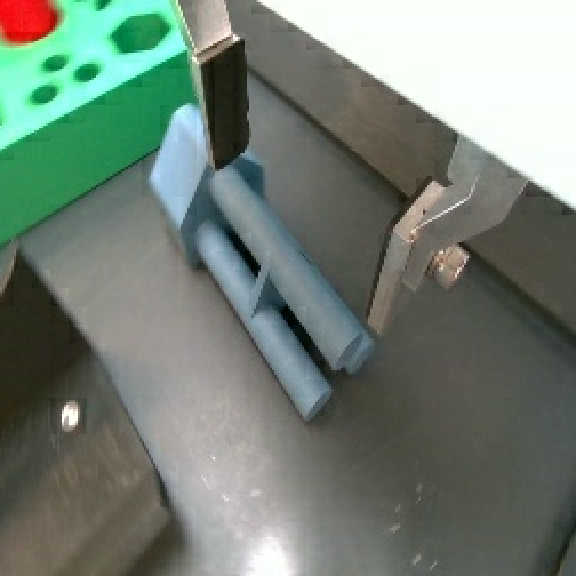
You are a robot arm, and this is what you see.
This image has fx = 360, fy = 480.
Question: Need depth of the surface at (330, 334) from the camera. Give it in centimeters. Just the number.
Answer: 16

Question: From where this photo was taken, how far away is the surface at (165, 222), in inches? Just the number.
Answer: 10

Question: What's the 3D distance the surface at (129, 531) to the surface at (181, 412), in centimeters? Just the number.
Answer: 6

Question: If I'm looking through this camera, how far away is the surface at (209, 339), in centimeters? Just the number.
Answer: 22

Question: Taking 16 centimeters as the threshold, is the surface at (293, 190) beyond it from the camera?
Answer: yes

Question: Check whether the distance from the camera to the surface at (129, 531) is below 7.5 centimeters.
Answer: no

